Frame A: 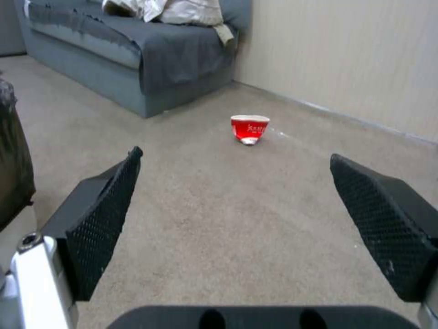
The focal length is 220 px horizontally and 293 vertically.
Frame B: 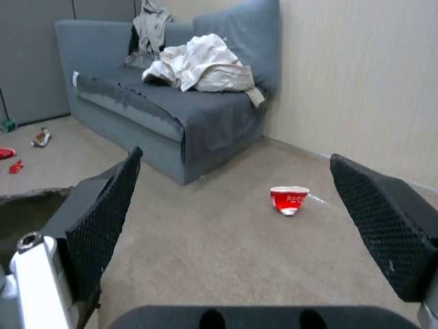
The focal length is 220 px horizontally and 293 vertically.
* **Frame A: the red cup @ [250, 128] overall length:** 137 mm.
